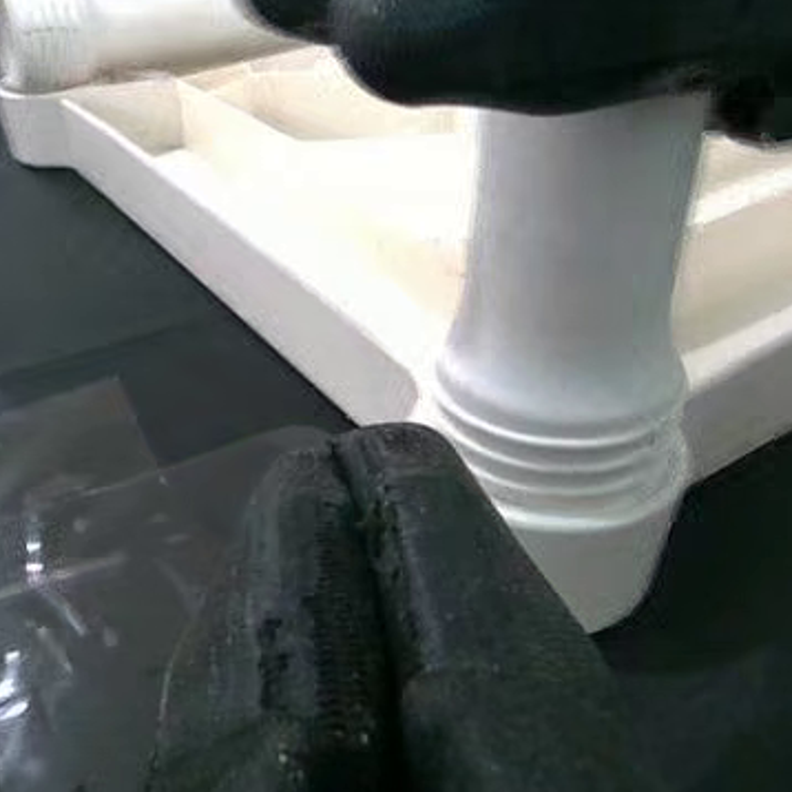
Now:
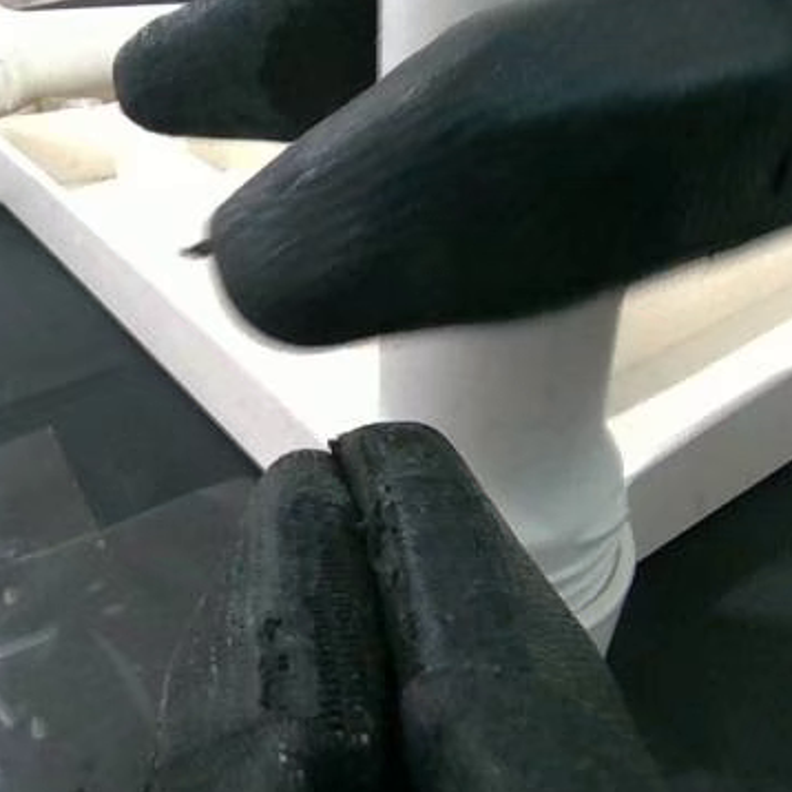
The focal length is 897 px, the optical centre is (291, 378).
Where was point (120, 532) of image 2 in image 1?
[183, 470]
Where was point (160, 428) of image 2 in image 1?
[219, 380]
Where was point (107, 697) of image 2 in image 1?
[172, 614]
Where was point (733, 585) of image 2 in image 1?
[768, 534]
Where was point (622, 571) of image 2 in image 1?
[664, 501]
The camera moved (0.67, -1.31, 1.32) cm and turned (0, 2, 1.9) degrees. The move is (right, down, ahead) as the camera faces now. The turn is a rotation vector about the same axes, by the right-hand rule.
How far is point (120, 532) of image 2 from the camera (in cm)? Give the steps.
Same point in image 1: (183, 470)
Lens distortion: small
Corrected for the turn = (183, 470) rotated by (0, -2, -1.9) degrees = (154, 475)
Disparity in y = 475 - 532 = -57 px
Pixels from centre = 475 - 378 = 97 px
Depth = (focal length · move down - pixels from centre · move ahead) / disparity = (897 · (-1.31) - 97 · 1.32) / (-57) = (-1175.07 - 128.04) / (-57) = -1303.11 / (-57) = 22.9 cm
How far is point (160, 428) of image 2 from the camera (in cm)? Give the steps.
Same point in image 1: (219, 380)
Lens distortion: small
Corrected for the turn = (219, 380) rotated by (0, -2, -1.9) degrees = (187, 383)
Disparity in y = 383 - 428 = -45 px
Pixels from centre = 383 - 378 = 5 px
Depth = (focal length · move down - pixels from centre · move ahead) / disparity = (897 · (-1.31) - 5 · 1.32) / (-45) = (-1175.07 - 6.6) / (-45) = -1181.67 / (-45) = 26.3 cm
